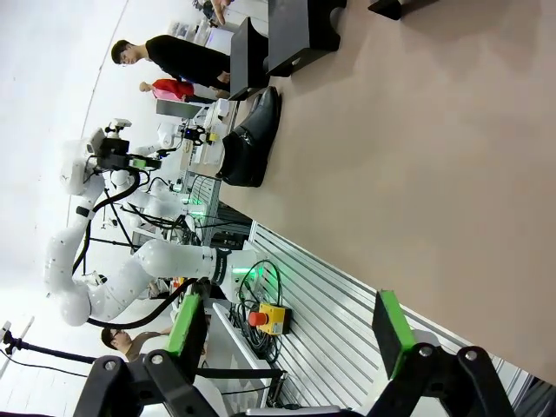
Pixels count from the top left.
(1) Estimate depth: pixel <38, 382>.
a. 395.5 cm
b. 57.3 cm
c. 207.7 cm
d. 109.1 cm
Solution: c
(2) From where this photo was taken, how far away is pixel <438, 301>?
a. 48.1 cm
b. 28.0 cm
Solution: b
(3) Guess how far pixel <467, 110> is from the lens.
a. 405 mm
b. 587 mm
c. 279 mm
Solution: c
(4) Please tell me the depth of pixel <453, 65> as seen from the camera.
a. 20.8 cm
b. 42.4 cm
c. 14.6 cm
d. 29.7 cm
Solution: d
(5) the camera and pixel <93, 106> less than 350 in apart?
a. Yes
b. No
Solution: a
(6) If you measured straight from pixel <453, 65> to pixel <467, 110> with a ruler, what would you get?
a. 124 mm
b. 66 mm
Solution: b
